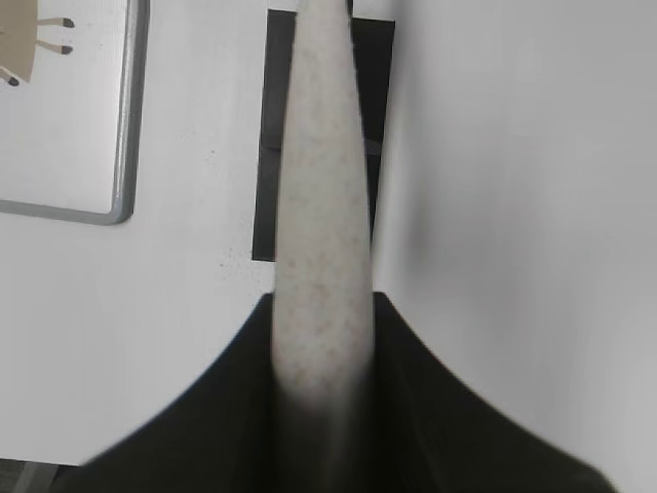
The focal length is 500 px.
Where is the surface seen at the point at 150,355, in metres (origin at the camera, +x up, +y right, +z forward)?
(-0.088, -0.124, 0.349)

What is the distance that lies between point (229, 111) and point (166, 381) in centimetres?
19.0

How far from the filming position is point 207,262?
1.111 ft

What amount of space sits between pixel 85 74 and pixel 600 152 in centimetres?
32.8

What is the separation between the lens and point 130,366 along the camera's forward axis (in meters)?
0.350

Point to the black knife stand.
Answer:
(276, 154)

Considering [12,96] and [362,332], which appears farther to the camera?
[12,96]

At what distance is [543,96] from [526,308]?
14.1 centimetres

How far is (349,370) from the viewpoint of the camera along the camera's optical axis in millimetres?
90

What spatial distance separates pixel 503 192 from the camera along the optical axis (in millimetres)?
332

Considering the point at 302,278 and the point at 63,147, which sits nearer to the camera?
the point at 302,278

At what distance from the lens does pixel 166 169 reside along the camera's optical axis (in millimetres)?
329

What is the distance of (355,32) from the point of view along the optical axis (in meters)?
0.312

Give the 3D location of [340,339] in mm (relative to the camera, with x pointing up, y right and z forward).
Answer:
(-20, 2, 90)

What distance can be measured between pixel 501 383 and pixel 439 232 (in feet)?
0.384

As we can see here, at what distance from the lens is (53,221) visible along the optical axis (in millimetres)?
332

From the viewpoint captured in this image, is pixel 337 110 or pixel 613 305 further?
pixel 613 305

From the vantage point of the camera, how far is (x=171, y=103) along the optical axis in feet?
1.057
